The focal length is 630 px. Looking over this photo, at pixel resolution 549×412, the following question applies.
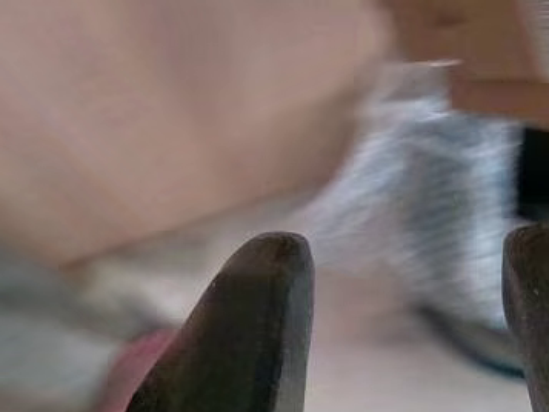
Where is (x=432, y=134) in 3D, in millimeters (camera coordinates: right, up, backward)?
(118, 53, -462)

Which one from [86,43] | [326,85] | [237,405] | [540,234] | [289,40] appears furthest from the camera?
[326,85]

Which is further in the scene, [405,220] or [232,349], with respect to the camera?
[405,220]

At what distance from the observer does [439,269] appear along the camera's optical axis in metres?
0.436

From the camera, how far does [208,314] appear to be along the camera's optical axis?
2.82 inches

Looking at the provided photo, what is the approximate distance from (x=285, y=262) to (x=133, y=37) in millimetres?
370

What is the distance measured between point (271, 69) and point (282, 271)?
1.401ft

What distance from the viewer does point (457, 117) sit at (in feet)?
1.527

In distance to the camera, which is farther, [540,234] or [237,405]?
[540,234]

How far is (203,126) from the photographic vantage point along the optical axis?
533 mm

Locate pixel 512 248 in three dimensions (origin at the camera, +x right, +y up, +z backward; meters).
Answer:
(0.036, -0.007, -0.093)

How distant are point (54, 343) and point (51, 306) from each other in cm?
4.8

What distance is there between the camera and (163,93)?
1.573 ft

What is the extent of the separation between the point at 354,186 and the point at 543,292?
369 mm

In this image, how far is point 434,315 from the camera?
49.6 cm

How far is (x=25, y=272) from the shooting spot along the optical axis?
2.907 feet

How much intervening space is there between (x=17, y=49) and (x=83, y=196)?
0.642ft

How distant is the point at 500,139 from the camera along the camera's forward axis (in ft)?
1.561

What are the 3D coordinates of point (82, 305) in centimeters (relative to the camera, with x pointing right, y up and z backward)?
(-24.4, -12.8, -85.3)

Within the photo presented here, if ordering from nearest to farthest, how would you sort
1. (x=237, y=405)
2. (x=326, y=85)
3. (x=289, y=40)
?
(x=237, y=405) < (x=289, y=40) < (x=326, y=85)

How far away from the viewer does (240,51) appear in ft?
1.515

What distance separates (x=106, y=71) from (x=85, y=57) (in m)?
0.020

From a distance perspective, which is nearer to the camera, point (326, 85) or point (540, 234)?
point (540, 234)
